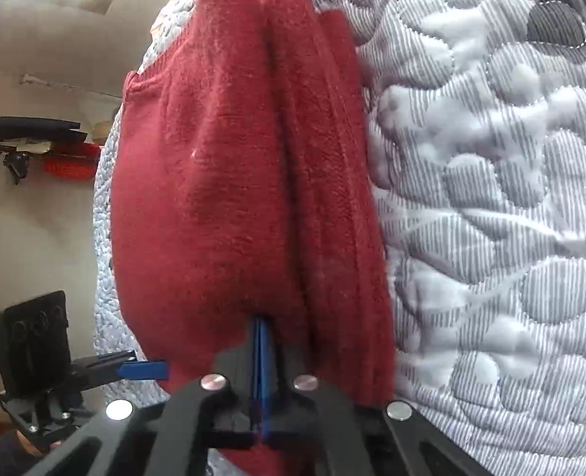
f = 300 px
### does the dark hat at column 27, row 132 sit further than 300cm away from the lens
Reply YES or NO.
NO.

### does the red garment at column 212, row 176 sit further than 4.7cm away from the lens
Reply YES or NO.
YES.

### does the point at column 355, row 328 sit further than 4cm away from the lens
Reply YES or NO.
YES.

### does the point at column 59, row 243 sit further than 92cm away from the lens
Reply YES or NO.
YES.

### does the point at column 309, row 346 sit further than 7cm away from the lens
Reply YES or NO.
YES.

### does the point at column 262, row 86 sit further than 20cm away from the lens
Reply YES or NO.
NO.

